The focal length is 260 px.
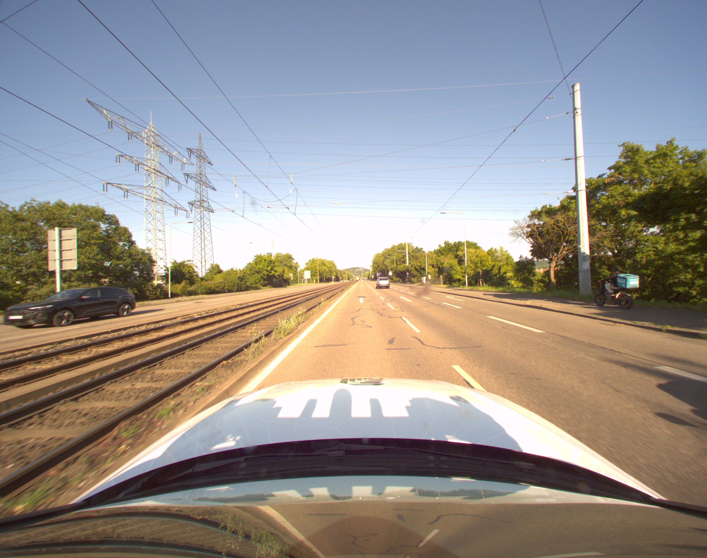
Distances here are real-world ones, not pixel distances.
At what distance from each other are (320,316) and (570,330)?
8.04m

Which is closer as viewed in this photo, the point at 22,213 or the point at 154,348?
the point at 154,348

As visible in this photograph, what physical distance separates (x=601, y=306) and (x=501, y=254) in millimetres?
70094

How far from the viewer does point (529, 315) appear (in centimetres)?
997

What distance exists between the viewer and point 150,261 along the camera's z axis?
112 feet

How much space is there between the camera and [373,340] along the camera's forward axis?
21.3 ft

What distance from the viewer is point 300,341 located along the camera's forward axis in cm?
651

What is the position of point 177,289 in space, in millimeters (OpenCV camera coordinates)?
(-21891, 1444, 31951)

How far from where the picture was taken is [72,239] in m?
19.6

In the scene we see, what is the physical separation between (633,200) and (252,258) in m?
59.7

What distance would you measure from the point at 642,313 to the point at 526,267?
1679 cm

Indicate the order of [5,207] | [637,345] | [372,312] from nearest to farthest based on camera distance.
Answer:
[637,345], [372,312], [5,207]

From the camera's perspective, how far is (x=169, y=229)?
29700 mm

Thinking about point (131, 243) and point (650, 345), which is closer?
point (650, 345)

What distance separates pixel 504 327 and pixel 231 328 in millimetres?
8571

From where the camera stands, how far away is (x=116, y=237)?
32.2m

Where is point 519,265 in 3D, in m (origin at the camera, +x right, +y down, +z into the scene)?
(14.71, -1.04, 24.14)

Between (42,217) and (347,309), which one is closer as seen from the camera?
(347,309)

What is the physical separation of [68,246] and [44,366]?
807 inches

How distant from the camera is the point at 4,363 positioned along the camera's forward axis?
5.85 meters

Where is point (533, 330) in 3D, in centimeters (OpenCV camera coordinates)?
(482, 144, 726)

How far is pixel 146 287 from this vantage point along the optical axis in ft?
87.1

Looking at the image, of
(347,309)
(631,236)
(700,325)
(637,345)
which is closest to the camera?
(637,345)
